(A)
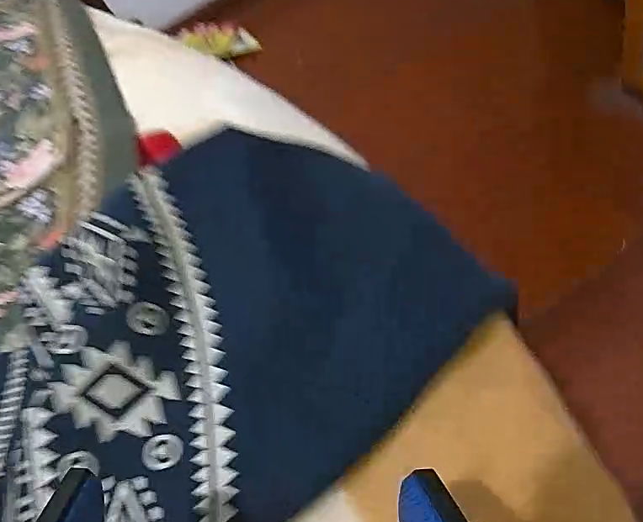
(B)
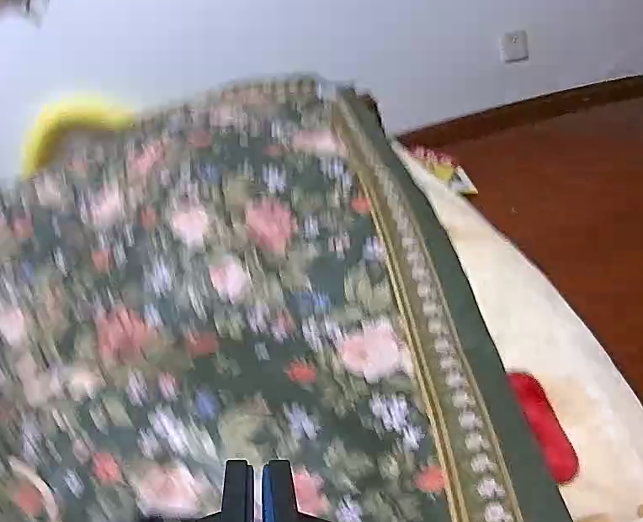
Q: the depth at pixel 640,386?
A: 78.7 centimeters.
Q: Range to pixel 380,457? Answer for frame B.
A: 29.3 centimeters.
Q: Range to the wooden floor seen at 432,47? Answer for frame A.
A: 109.7 centimeters.
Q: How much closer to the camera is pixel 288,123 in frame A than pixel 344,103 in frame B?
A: 31.7 centimeters.
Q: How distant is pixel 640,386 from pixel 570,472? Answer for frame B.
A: 66.5 centimeters.
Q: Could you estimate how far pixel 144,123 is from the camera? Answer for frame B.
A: 67.8 centimeters.
